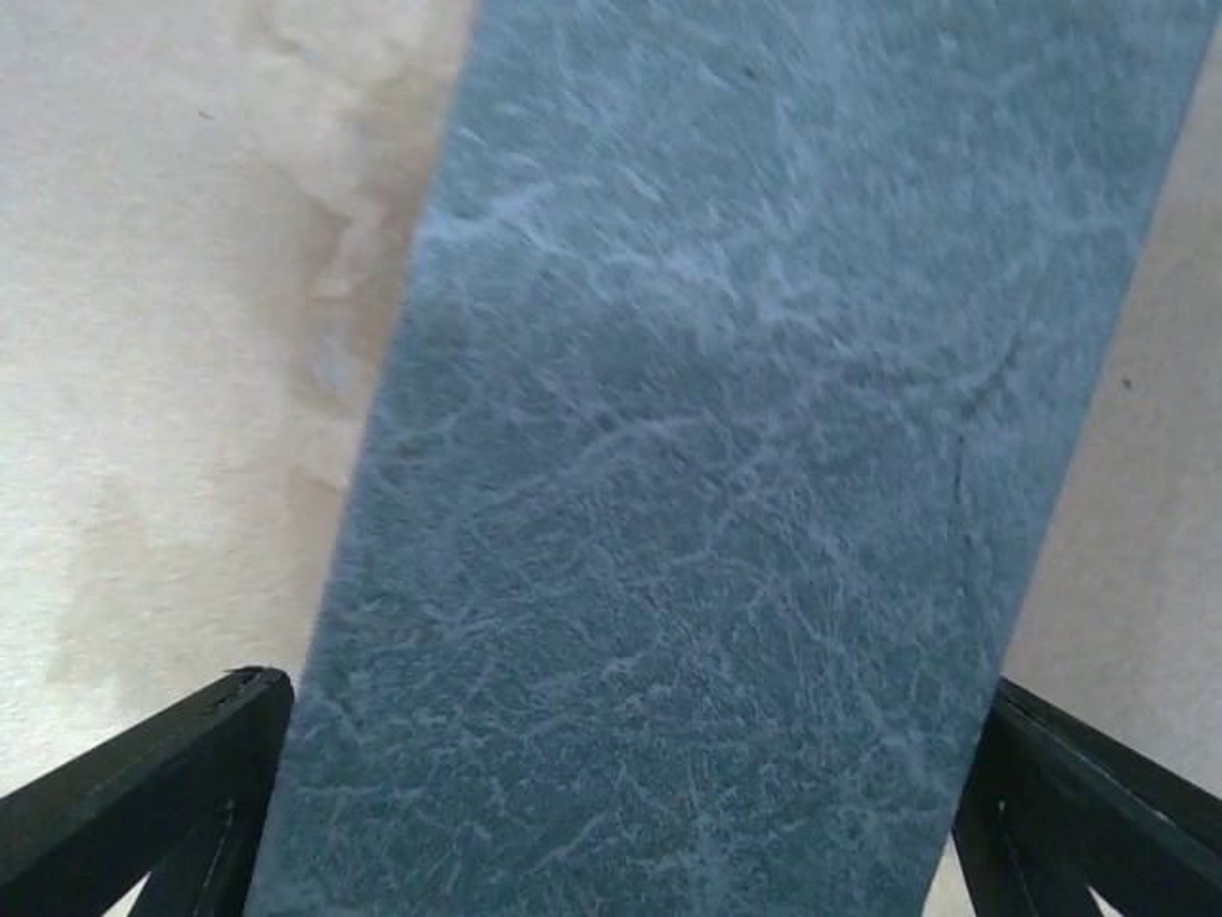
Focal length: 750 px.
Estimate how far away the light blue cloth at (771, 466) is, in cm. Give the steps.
Actual size ≈ 6.3 cm
Opposite edges: (386, 367), (1042, 537)
Apparent size = sqrt((1042 - 386)^2 + (537 - 367)^2) = 678 px
Depth = focal length * actual size / apparent size = 750 * 6.3 / 678 = 7.0 cm
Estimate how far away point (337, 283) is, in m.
0.107
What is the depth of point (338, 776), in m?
0.074
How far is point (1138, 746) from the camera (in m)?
0.099
